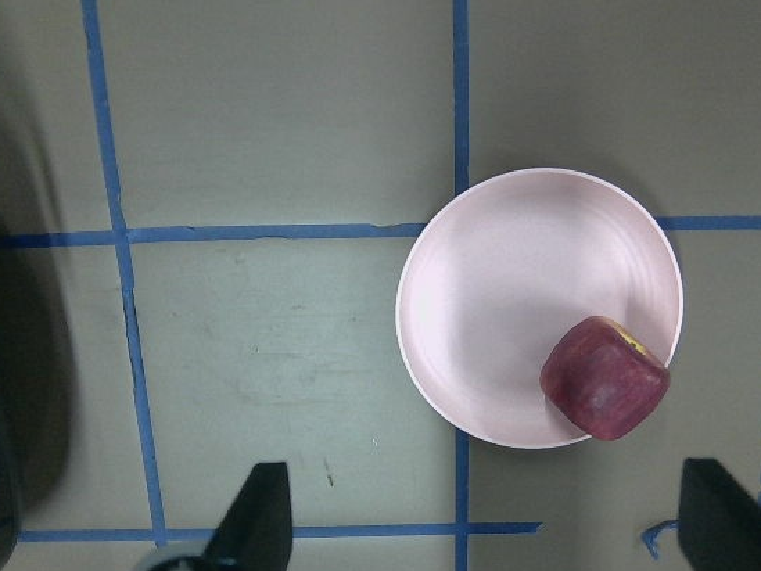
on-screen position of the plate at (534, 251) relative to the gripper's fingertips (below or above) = above
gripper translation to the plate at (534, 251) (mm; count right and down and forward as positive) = [+50, -24, +309]
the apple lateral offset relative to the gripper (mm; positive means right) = +86
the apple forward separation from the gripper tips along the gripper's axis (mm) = 243
